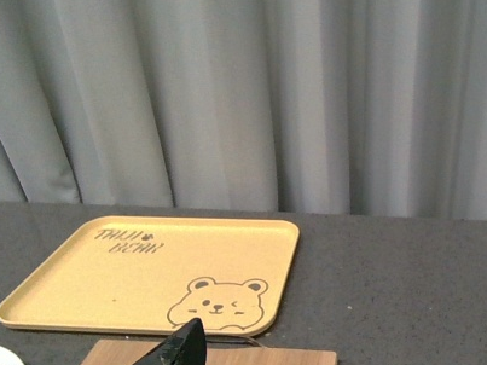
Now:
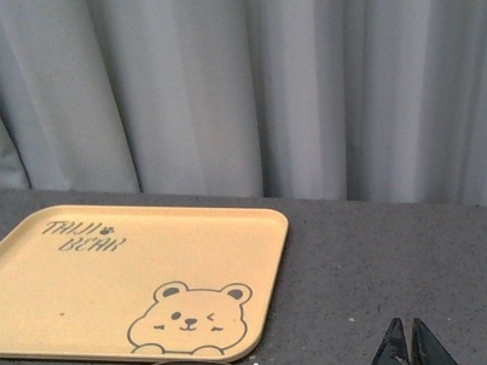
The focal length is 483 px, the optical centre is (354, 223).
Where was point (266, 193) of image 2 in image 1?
[281, 208]
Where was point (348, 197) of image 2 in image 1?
[351, 212]
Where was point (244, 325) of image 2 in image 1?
[261, 310]
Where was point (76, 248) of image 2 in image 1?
[123, 250]
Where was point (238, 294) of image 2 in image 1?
[257, 287]
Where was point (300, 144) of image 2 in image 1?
[310, 166]
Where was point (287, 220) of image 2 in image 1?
[298, 230]
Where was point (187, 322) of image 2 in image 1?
[215, 307]
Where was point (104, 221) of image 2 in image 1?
[145, 230]
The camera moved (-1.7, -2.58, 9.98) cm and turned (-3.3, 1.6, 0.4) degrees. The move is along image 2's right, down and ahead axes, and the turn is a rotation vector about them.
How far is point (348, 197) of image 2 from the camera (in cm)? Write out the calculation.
Same point in image 1: (351, 212)
Lens distortion: small
Corrected for the turn = (351, 212) rotated by (3.3, -1.6, -0.4) degrees = (337, 184)
Parallax in y = 184 − 197 = -13 px
Pixels from centre = 184 − 223 = -39 px
Depth = (focal length × move down − pixels from centre × move ahead) / parallax = (483 × (-2.58) − (-39) × 9.98) / (-13) = (-1246.14 − (-389.22)) / (-13) = -856.92 / (-13) = 65.9 cm
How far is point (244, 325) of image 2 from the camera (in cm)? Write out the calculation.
Same point in image 1: (261, 310)
Lens distortion: small
Corrected for the turn = (261, 310) rotated by (3.3, -1.6, -0.4) degrees = (248, 283)
Parallax in y = 283 − 325 = -42 px
Pixels from centre = 283 − 223 = 60 px
Depth = (focal length × move down − pixels from centre × move ahead) / parallax = (483 × (-2.58) − 60 × 9.98) / (-42) = (-1246.14 − 598.8) / (-42) = -1844.94 / (-42) = 43.9 cm
